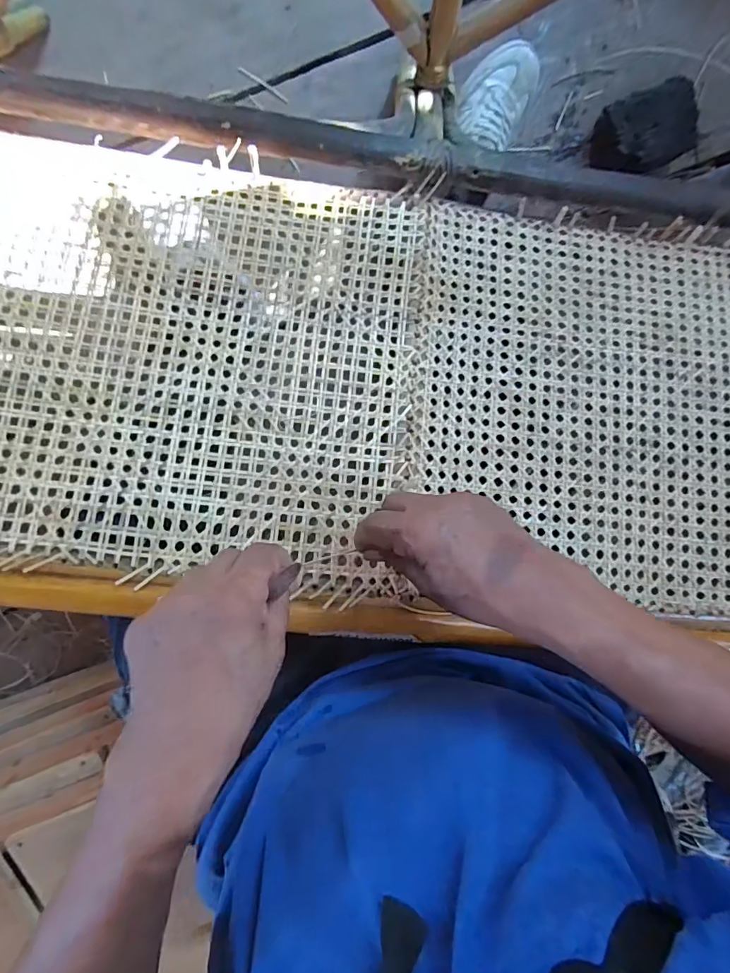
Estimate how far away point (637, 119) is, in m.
0.624
